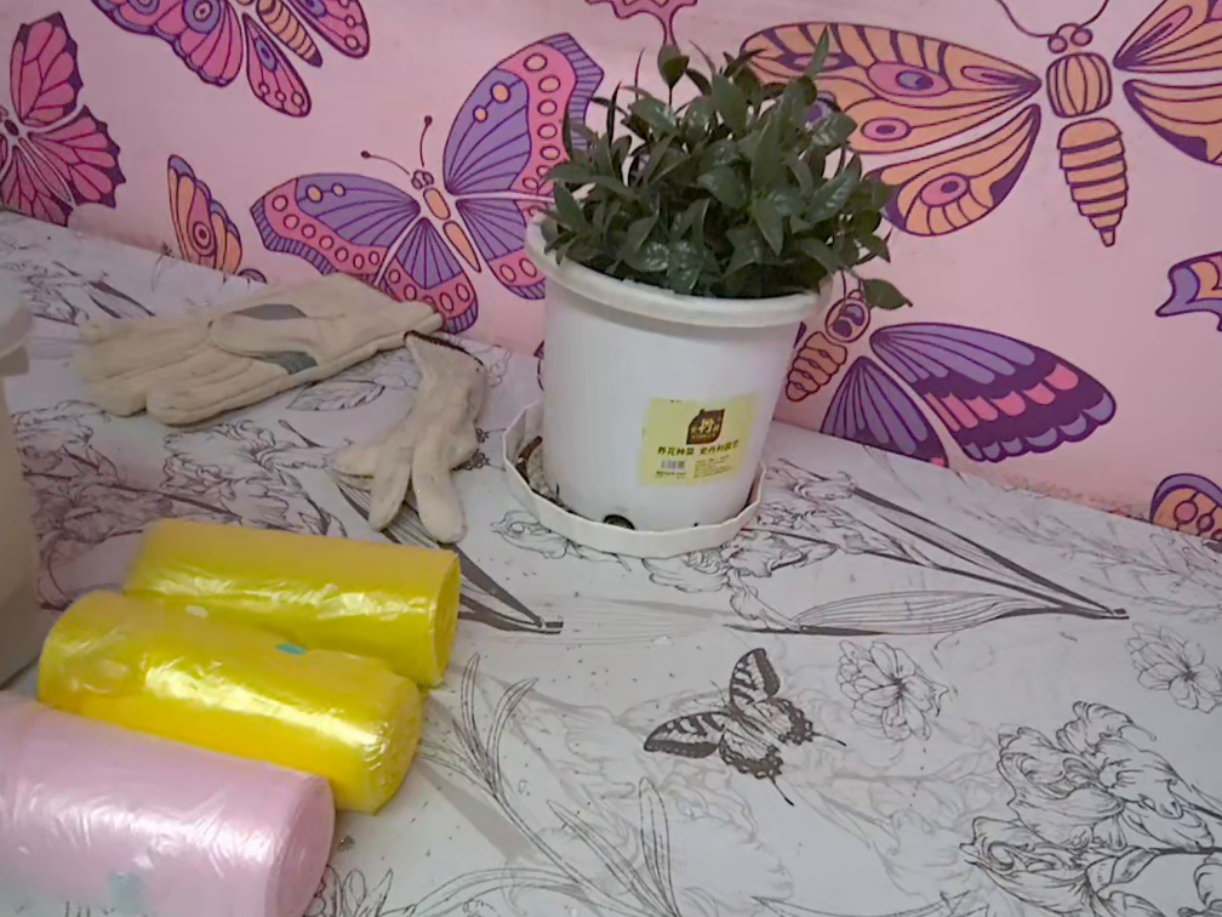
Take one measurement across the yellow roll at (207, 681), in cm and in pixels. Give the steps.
True size ≈ 13.6 cm
Edges: (54, 628), (413, 753)
Size in pixels = √((413 − 54)² + (753 − 628)²) = 380 px
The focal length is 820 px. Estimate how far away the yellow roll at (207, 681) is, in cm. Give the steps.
Depth = focal length × true size / size in pixels = 820 × 13.6 / 380 = 29.3 cm
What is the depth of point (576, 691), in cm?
37.8
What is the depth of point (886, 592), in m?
0.47
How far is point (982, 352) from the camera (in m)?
0.59
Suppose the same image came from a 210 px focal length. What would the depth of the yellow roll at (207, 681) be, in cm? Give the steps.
Depth = focal length × true size / size in pixels = 210 × 13.6 / 380 = 7.5 cm
